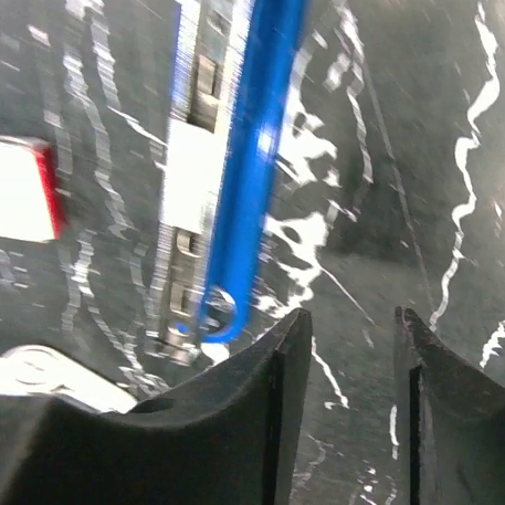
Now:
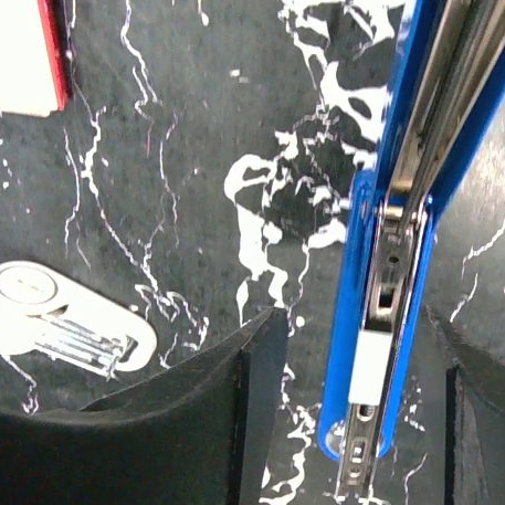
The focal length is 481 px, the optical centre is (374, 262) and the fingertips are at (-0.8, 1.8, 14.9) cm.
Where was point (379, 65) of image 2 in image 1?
[305, 202]
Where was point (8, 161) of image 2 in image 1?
[24, 268]
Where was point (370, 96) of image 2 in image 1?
[298, 225]
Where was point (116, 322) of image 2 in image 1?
[109, 396]
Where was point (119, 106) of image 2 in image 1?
[103, 231]
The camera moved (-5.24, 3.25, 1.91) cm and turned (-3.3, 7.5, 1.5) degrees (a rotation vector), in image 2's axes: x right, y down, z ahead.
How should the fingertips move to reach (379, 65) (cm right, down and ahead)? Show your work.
Same point in image 1: (305, 202)
Lens distortion: small
Without the rotation = (305, 202) rotated by (3.3, -7.5, -1.5) degrees = (236, 174)
Shift in x = 236 - 379 = -143 px
Pixels from centre = 236 - 374 = -138 px
Depth = (focal length × move right - pixels from centre × move ahead) / shift = (481 × (-5.24) - (-138) × 1.91) / (-143) = (-2520.44 - (-263.58)) / (-143) = -2256.86 / (-143) = 15.8 cm
Right of the camera = (x - centre x) × depth / focal length = (379 - 374) × 15.8 / 481 = 0.2 cm
Down from the camera = (y - centre y) × depth / focal length = (65 - 262) × 15.8 / 481 = -6.5 cm
Offset = (right, down, depth) - fingertips = (0.2, -6.5, 15.8) - (-0.8, 1.8, 14.9) = (1.0, -8.3, 0.9) cm
Between the fingers? no
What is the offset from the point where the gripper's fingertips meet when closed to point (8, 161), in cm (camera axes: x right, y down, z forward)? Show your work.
Same point in image 1: (24, 268)
Lens distortion: small
Without the rotation = (24, 268) rotated by (3.3, -7.5, -1.5) degrees = (-83, 250)
Shift in x = -83 - 8 = -91 px
Pixels from centre = -83 - 374 = -457 px
Depth = (focal length × move right - pixels from centre × move ahead) / shift = (481 × (-5.24) - (-457) × 1.91) / (-91) = (-2520.44 - (-872.87)) / (-91) = -1647.57 / (-91) = 18.1 cm
Right of the camera ≈ -14.0 cm
Down from the camera ≈ -3.8 cm
Offset = (right, down, depth) - fingertips = (-14.0, -3.8, 18.1) - (-0.8, 1.8, 14.9) = (-13.2, -5.6, 3.2) cm
Between the fingers? no
